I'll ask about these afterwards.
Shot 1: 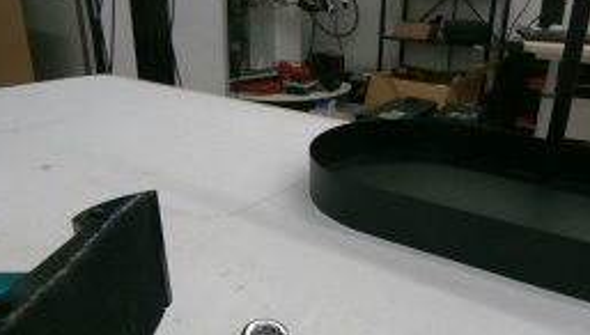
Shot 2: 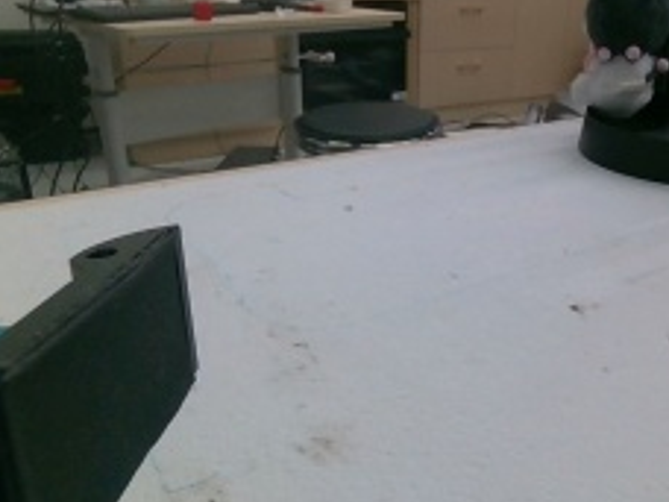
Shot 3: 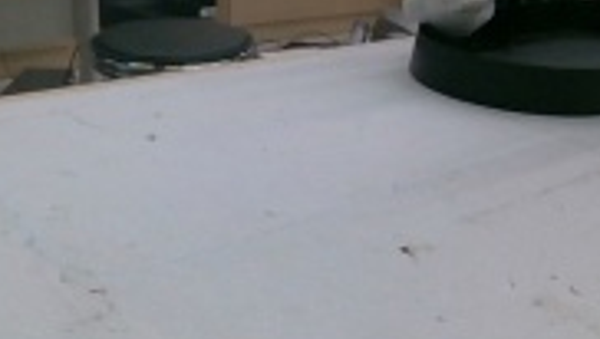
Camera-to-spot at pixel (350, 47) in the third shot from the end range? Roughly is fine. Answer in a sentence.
The spot at pixel (350, 47) in the third shot from the end has a depth from the camera of 3.7 metres.
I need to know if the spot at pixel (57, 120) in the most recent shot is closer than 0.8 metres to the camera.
yes
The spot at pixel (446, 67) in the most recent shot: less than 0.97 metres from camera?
yes
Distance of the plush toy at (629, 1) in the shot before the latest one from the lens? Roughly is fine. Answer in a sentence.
The camera's distance to the plush toy at (629, 1) in the shot before the latest one comes out to 0.4 metres.
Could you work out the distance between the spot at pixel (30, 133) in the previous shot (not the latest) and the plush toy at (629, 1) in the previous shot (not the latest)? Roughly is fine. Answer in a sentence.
Measured in 3D, the distance from the spot at pixel (30, 133) in the previous shot (not the latest) to the plush toy at (629, 1) in the previous shot (not the latest) is 2.5 metres.
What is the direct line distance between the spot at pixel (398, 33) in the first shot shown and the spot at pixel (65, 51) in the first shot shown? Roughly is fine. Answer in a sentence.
The spot at pixel (398, 33) in the first shot shown and the spot at pixel (65, 51) in the first shot shown sit about 1.9 metres from each other.
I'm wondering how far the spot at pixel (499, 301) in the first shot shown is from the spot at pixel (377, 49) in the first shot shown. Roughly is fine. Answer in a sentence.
The real-world distance between the spot at pixel (377, 49) in the first shot shown and the spot at pixel (499, 301) in the first shot shown is approximately 3.4 metres.
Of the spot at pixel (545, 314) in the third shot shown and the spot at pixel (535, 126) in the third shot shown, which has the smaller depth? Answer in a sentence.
The spot at pixel (545, 314) in the third shot shown and the spot at pixel (535, 126) in the third shot shown differ in depth, and the closer of them is the spot at pixel (545, 314) in the third shot shown.
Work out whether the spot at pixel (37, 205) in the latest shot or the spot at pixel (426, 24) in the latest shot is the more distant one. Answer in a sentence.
Depth comparison of the spot at pixel (37, 205) in the latest shot and the spot at pixel (426, 24) in the latest shot: the farther is the spot at pixel (426, 24) in the latest shot.
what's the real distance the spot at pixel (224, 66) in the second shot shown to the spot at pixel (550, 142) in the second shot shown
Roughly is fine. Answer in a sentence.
A straight line from the spot at pixel (224, 66) in the second shot shown to the spot at pixel (550, 142) in the second shot shown would be 1.8 metres long.
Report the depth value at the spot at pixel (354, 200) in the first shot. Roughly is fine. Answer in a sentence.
From the look of it, the spot at pixel (354, 200) in the first shot is 0.3 metres from the camera.
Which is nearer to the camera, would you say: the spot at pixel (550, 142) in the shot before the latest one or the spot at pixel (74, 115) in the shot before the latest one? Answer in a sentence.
Of the spot at pixel (550, 142) in the shot before the latest one and the spot at pixel (74, 115) in the shot before the latest one, the camera is closer to the spot at pixel (550, 142) in the shot before the latest one.
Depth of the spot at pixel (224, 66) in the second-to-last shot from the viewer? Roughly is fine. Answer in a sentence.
From the look of it, the spot at pixel (224, 66) in the second-to-last shot is 2.1 metres from the camera.
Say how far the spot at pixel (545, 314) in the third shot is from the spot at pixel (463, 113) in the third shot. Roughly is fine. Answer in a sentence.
The distance from the spot at pixel (545, 314) in the third shot to the spot at pixel (463, 113) in the third shot is 0.2 metres.
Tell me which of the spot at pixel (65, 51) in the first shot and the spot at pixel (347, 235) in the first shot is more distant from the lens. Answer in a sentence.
Comparing how far the spot at pixel (65, 51) in the first shot and the spot at pixel (347, 235) in the first shot are from the camera, the farther is the spot at pixel (65, 51) in the first shot.
